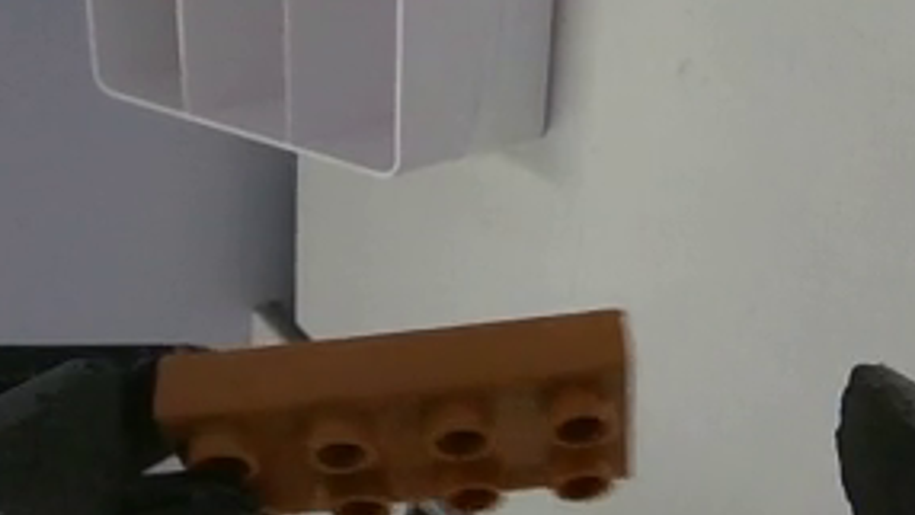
The span of the brown lego at (465,417) from edge to edge is 0.022 m.
In real life, the brown lego at (465,417) is about 0.057 m long.
